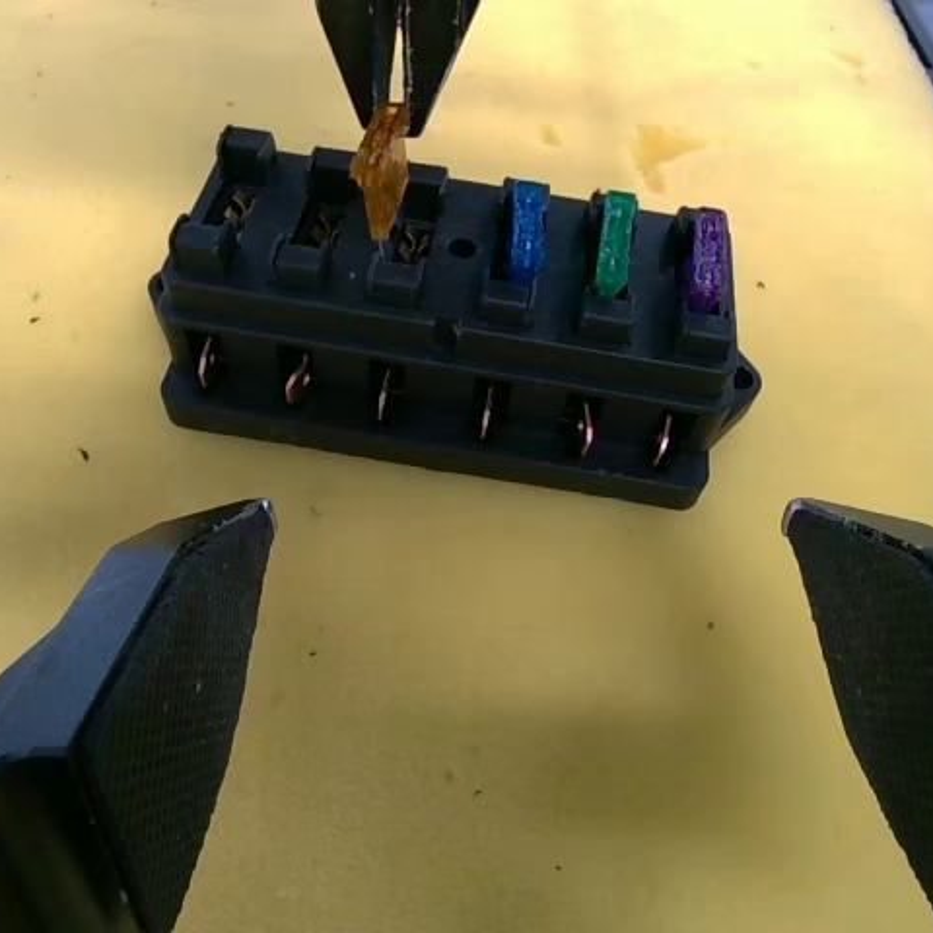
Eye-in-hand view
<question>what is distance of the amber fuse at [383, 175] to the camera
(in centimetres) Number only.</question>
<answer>12.0</answer>
